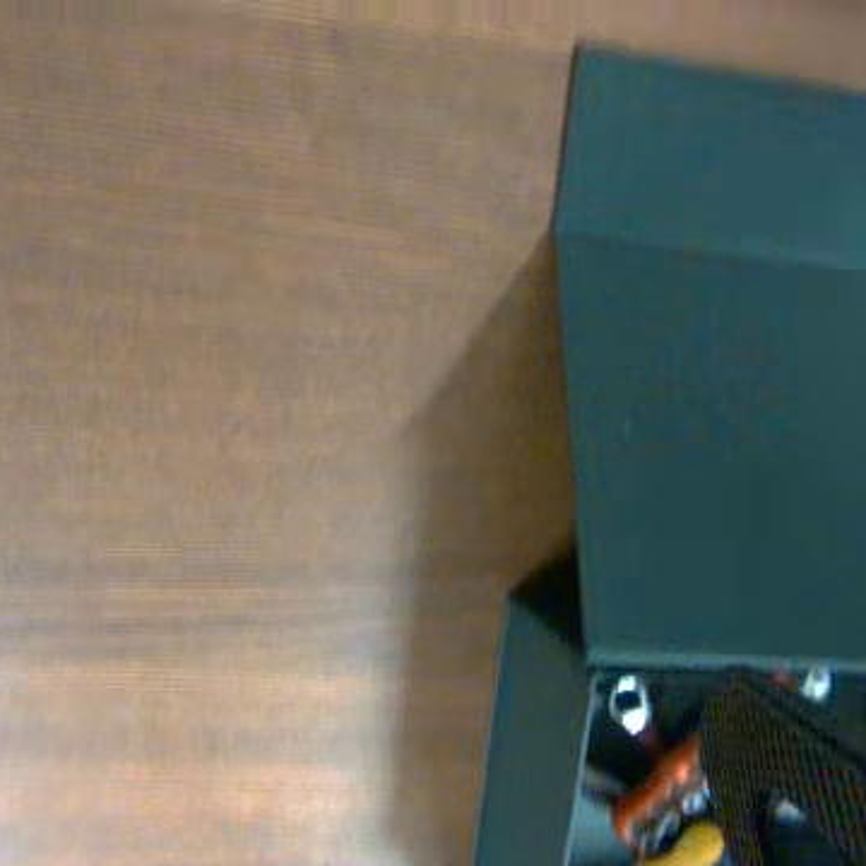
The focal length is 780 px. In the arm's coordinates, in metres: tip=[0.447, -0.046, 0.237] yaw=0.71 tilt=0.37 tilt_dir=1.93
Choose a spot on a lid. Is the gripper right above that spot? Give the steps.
Lid: at (783, 458)
Where the gripper would land: (260, 451)
Gap right in the image ≈ 0.216 m
Gap up in the image ≈ 0.000 m
Image right, in the arm's axes = (cos(yaw), sin(yaw)) = (cos(0.71), sin(0.71)) = (0.758, 0.652)
Image up, in the arm's axes = (-sin(yaw), cos(yaw)) = (-0.652, 0.758)
Move = gap right · image right + gap up · image up = 0.216 · (0.758, 0.652) + 0.000 · (-0.652, 0.758) = (0.164, 0.141) m
Target = tip + move = (0.447, -0.046) + (0.164, 0.141) = (0.611, 0.095) m
Length of the move = √(0.164² + 0.141²) = 0.216 m
Lined up (within 0.02 m)? 0.216 ≥ 0.02, so no
